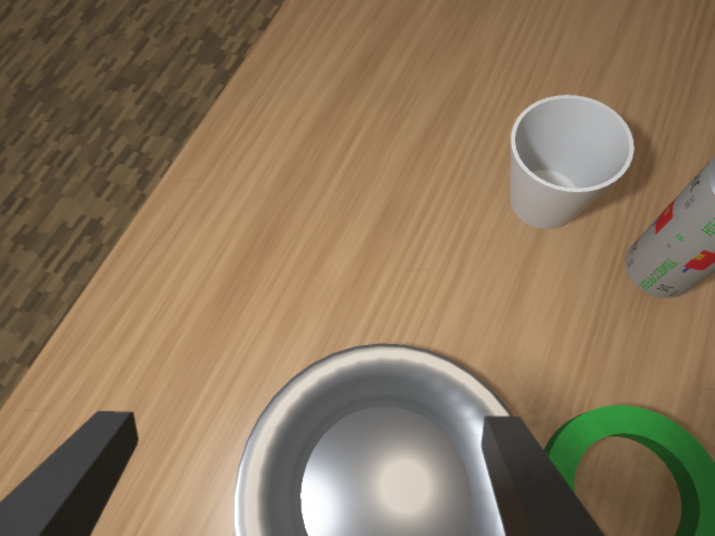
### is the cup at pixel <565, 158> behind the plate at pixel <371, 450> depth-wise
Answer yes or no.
yes

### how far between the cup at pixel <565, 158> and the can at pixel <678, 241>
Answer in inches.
5.1

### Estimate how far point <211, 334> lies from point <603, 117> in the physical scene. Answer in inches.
14.0

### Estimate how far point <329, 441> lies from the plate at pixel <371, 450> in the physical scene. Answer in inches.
1.3

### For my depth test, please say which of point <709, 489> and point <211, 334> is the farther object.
point <211, 334>

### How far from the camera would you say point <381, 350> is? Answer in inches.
15.3

